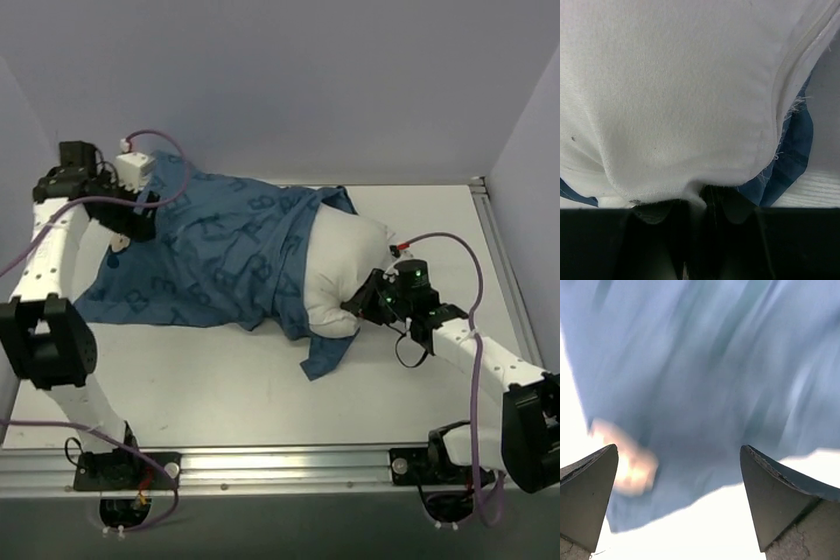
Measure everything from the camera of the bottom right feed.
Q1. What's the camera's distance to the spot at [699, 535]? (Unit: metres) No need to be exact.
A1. About 0.37 metres.

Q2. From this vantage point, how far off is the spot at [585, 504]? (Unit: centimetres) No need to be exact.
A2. Its depth is about 10 centimetres.

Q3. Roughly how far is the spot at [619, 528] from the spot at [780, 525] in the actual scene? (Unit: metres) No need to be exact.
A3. 0.33 metres

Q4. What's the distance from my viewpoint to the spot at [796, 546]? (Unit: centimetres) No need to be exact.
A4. About 8 centimetres from the camera.

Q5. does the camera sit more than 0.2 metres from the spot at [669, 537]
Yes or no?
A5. yes

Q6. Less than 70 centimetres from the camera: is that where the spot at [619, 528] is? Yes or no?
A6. yes

